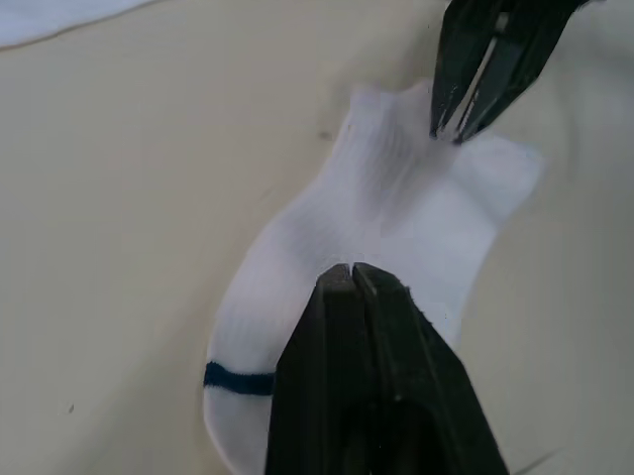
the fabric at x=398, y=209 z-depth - 13.9 centimeters.
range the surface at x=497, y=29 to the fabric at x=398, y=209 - 6.6 centimeters.
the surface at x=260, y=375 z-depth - 9.2 centimeters.
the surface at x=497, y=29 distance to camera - 12.8 centimeters.
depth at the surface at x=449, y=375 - 6.1 centimeters.
